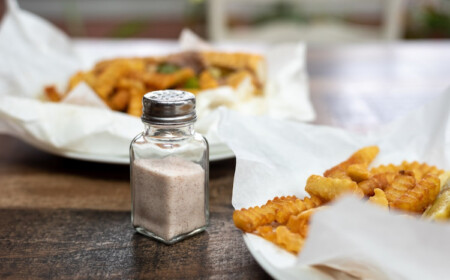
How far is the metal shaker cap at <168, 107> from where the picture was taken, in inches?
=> 24
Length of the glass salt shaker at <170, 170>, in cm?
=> 11
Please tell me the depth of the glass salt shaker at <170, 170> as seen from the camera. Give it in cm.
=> 62
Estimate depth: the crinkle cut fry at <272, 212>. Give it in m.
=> 0.58
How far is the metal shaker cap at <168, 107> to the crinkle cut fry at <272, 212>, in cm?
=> 11
